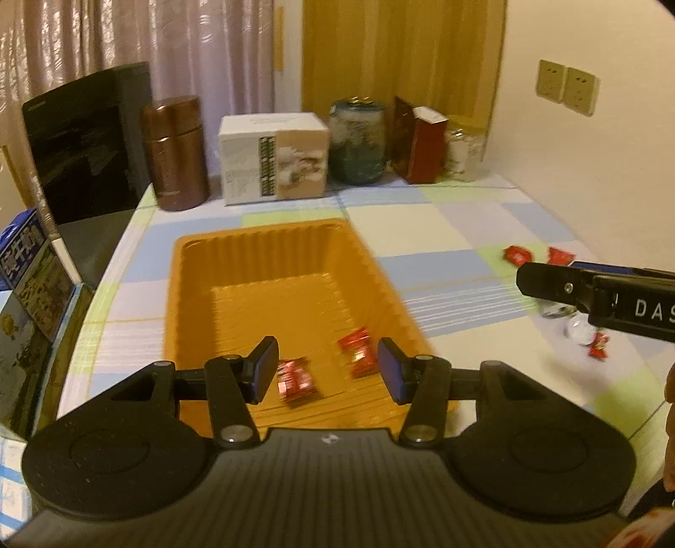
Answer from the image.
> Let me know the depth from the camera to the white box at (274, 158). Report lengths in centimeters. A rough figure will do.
50 centimeters
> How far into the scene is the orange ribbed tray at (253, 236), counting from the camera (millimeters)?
357 millimeters
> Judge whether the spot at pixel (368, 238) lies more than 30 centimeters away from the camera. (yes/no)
yes
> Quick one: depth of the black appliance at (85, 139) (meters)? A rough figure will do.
0.54 meters
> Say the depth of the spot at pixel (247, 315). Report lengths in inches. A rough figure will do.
13 inches
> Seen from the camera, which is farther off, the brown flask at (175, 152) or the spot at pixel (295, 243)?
the brown flask at (175, 152)
